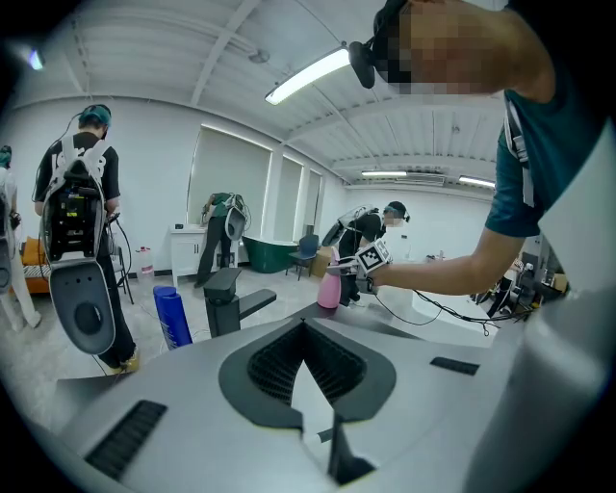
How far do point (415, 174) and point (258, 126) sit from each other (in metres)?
3.944

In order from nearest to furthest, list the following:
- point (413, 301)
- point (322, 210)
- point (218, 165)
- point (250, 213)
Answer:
point (413, 301) → point (218, 165) → point (250, 213) → point (322, 210)

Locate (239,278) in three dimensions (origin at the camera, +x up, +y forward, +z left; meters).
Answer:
(-0.570, 2.341, 1.187)

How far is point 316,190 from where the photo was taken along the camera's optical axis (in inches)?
173.41

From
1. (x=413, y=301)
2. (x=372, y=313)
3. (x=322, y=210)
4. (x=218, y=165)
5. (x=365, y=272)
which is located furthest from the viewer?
(x=322, y=210)

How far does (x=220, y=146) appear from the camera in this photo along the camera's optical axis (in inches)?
86.09

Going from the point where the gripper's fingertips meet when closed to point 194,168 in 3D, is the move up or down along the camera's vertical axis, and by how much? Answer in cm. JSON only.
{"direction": "up", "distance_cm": 139.1}

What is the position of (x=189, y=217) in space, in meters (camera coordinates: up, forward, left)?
(0.505, 2.105, 2.081)

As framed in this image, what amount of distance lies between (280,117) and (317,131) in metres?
0.765

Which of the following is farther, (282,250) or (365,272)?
(282,250)

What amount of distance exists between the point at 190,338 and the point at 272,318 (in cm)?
156.7

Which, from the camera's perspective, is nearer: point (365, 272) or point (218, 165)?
point (365, 272)

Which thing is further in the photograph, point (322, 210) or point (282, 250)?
point (322, 210)

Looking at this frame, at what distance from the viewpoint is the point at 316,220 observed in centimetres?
468.2

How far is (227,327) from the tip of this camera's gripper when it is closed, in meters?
0.196

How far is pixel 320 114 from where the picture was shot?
79.41 inches

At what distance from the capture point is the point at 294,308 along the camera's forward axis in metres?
1.816

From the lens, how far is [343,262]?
487 mm

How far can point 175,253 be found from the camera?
1600 mm

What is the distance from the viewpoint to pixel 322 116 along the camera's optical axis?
206.5 centimetres

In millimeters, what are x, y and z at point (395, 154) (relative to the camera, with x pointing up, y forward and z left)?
(2189, 2826, -2086)

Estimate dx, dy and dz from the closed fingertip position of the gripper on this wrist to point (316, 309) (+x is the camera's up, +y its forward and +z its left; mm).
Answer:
(-172, 376, -21)

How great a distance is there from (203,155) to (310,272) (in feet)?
10.251

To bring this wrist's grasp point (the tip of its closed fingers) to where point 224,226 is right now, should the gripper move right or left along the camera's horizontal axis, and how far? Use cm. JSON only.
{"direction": "left", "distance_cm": 117.0}

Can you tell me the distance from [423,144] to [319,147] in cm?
242.0

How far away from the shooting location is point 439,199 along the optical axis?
3.241 m

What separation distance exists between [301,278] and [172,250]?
2.237m
